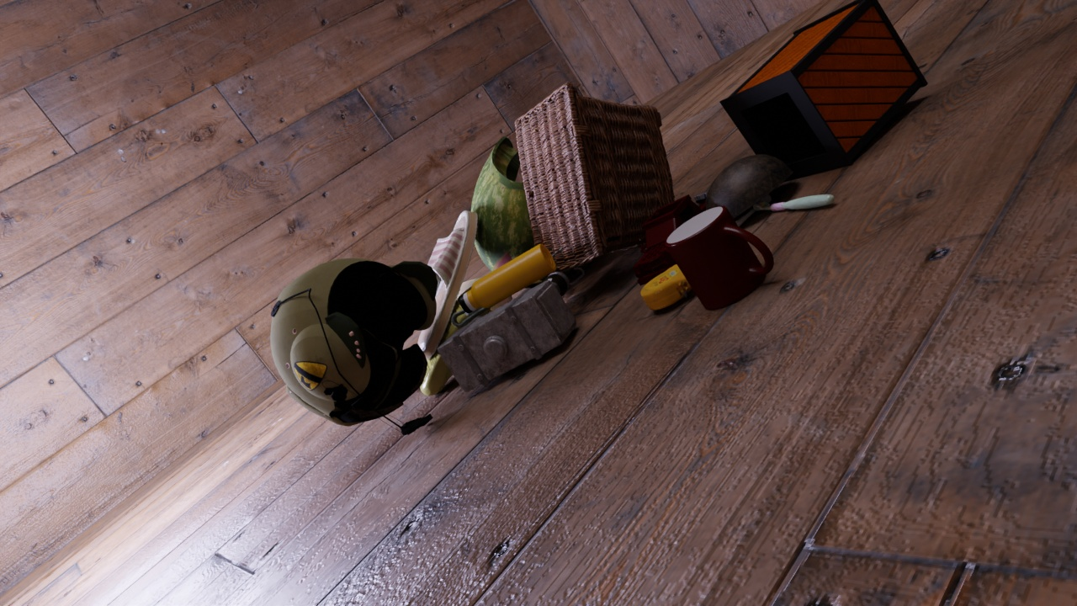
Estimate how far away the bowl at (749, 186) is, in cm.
101.8
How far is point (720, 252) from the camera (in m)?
0.756
